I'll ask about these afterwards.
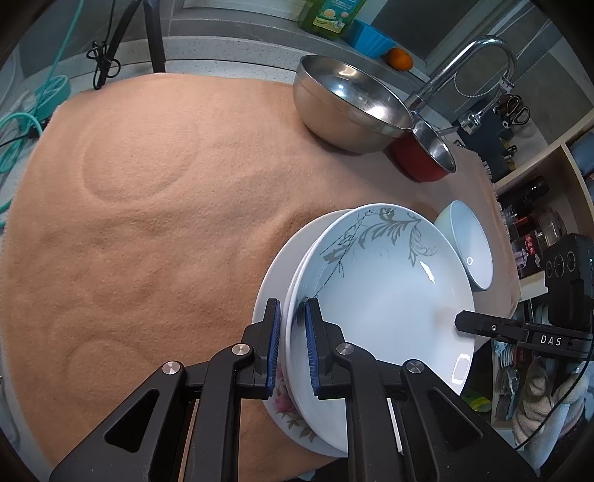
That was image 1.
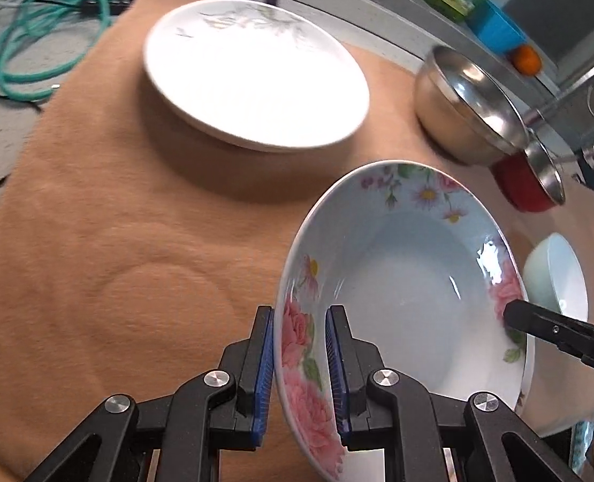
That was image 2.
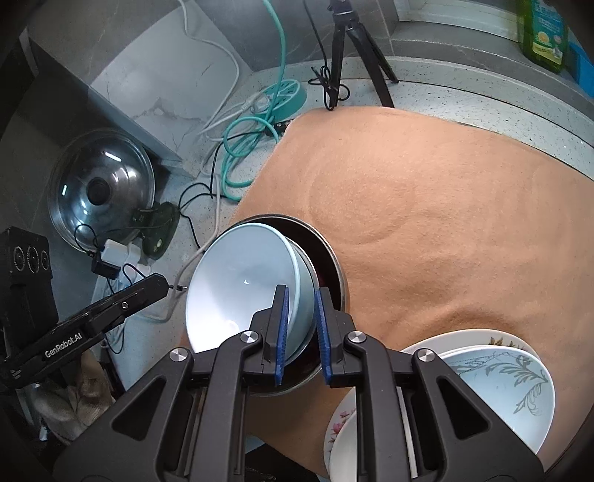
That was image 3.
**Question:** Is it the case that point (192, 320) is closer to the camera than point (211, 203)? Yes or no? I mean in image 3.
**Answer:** Yes

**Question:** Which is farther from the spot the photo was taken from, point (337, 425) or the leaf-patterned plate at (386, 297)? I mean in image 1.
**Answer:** The leaf-patterned plate at (386, 297)

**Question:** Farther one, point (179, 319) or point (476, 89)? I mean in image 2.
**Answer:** Point (476, 89)

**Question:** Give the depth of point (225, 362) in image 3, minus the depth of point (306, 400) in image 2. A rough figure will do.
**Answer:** -2 in

